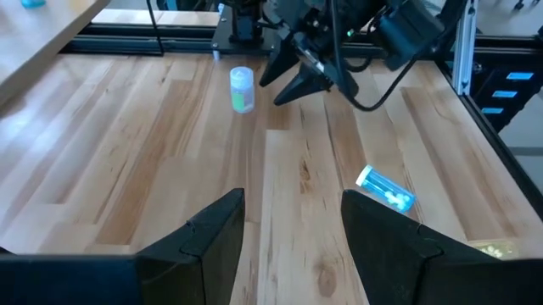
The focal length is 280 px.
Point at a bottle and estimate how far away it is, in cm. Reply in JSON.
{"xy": [242, 85], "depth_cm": 37.3}
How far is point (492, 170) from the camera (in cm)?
34.6
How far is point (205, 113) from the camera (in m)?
0.41
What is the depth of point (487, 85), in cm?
53.4
